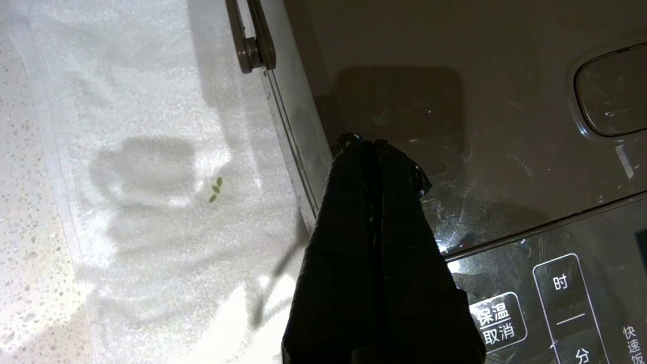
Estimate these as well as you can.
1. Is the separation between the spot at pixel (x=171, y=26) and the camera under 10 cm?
no
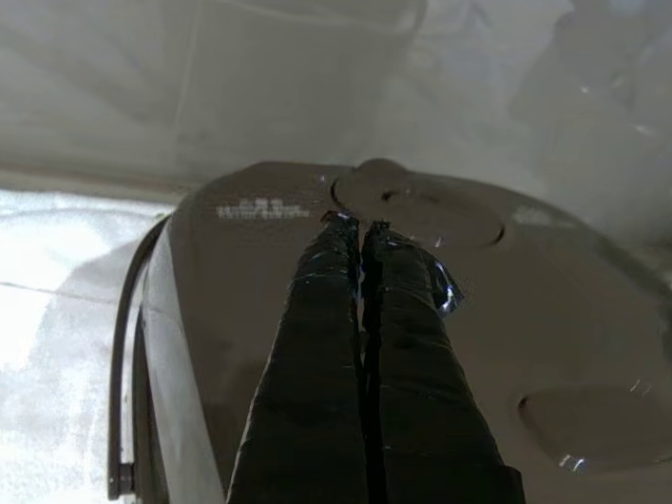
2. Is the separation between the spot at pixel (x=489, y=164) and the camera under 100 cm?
yes
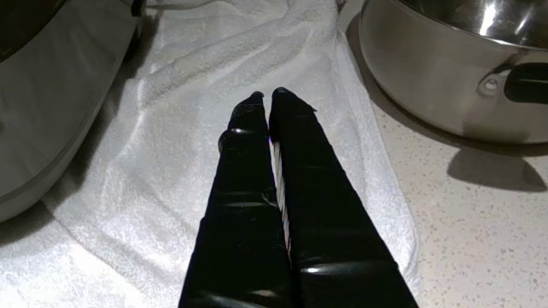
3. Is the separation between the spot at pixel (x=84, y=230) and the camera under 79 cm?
yes
